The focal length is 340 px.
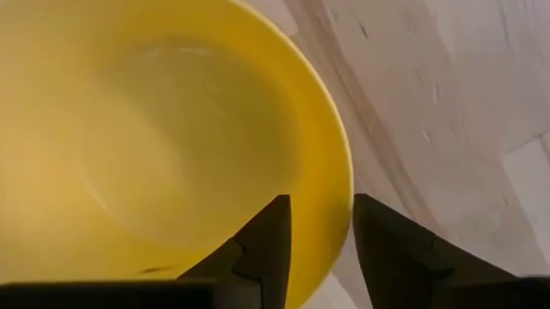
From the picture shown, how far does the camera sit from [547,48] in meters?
0.123

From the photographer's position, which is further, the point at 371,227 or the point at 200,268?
the point at 371,227

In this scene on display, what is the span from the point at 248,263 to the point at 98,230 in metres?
0.093

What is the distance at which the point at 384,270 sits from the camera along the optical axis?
78mm

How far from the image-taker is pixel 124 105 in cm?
13.0

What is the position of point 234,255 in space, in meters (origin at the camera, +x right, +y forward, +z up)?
(-0.008, 0.067, -0.020)

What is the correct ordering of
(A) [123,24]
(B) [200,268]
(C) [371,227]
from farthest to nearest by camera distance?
(A) [123,24]
(C) [371,227]
(B) [200,268]

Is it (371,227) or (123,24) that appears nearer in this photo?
(371,227)

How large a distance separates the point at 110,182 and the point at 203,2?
0.265 ft

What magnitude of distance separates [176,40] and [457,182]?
0.421ft

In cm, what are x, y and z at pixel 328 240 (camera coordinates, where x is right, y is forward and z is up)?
(1.8, 10.9, -2.8)

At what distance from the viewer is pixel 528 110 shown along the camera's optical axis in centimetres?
13.1

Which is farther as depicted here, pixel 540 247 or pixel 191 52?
pixel 540 247

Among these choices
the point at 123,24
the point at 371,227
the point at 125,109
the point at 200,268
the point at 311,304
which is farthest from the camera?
the point at 311,304

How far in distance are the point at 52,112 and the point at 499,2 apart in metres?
0.166

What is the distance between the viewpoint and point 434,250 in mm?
66

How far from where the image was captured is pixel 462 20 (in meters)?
0.123

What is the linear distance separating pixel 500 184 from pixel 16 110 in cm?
18.5

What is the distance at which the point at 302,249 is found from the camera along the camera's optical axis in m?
0.116

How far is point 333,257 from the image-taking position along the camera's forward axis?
0.105 metres

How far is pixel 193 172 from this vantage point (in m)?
0.140

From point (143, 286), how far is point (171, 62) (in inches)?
4.06

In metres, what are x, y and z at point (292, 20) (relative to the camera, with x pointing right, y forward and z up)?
(0.007, 0.127, 0.052)
